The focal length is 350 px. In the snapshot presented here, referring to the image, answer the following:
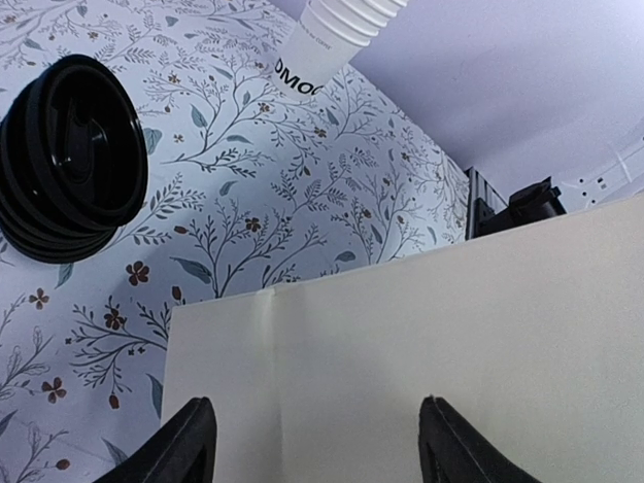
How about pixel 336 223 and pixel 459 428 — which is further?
pixel 336 223

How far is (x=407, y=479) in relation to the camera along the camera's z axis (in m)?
0.092

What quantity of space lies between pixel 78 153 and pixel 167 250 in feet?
0.322

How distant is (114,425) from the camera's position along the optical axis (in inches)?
6.05

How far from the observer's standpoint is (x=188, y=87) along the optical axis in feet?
1.044

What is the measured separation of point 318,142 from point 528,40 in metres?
0.461

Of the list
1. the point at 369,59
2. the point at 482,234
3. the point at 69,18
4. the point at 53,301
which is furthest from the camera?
the point at 369,59

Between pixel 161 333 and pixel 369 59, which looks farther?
pixel 369 59

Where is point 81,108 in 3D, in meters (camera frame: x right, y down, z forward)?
(-0.124, -0.069, 0.144)

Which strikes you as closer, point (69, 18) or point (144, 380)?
point (144, 380)

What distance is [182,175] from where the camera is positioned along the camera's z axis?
0.265 meters

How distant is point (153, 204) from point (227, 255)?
0.223 feet

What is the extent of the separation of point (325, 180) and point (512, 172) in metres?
0.523

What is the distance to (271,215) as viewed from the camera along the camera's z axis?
0.298 meters

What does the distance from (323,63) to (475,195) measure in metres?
0.391

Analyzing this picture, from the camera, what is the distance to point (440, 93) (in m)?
0.615

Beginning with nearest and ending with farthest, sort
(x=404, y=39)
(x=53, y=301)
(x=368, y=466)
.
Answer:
(x=368, y=466) < (x=53, y=301) < (x=404, y=39)

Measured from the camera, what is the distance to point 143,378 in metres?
0.178

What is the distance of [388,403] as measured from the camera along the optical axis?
104 millimetres

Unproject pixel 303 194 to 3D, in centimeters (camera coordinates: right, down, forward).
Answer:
(-1.8, -4.6, 33.6)

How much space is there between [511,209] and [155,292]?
18.92 inches

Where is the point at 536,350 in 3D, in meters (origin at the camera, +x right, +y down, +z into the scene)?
(0.061, 0.031, 0.084)

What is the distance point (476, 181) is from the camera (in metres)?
0.652
